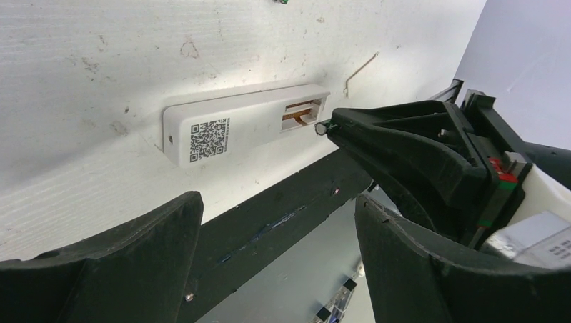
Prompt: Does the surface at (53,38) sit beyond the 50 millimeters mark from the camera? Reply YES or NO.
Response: YES

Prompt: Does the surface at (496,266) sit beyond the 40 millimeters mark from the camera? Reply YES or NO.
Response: YES

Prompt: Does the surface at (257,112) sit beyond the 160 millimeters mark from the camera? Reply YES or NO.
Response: YES

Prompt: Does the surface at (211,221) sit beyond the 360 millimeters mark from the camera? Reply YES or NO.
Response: NO

